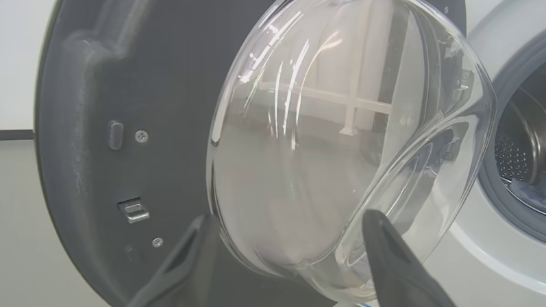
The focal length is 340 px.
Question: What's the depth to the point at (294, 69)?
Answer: ~230 millimeters

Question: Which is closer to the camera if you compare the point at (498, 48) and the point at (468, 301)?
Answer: The point at (498, 48)

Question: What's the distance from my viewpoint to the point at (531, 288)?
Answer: ~465 millimeters

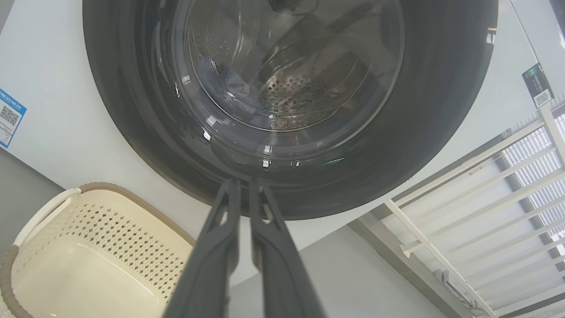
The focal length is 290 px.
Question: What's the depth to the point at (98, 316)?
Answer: ~428 millimeters

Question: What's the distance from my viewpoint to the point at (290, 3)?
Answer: ~339 millimeters

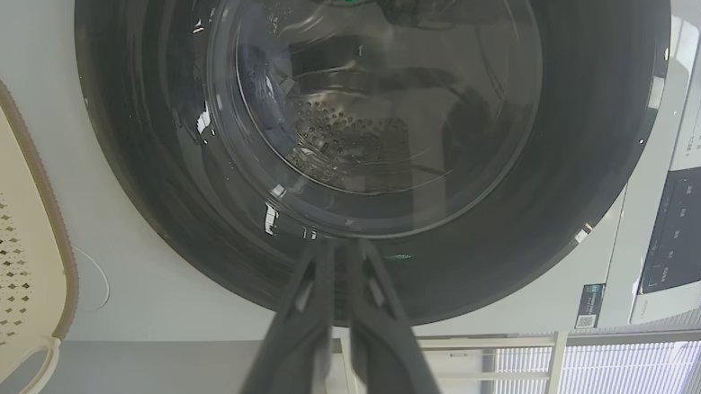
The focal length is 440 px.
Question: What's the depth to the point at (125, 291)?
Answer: ~518 millimeters

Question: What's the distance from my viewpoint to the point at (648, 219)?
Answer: ~430 millimeters

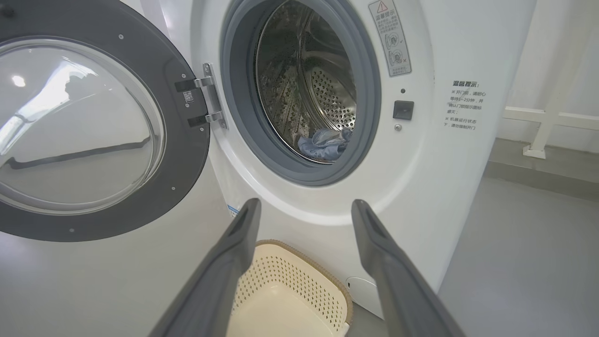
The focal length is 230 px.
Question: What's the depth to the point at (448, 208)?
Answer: ~277 millimeters

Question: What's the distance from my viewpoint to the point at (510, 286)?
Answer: ~536 millimeters

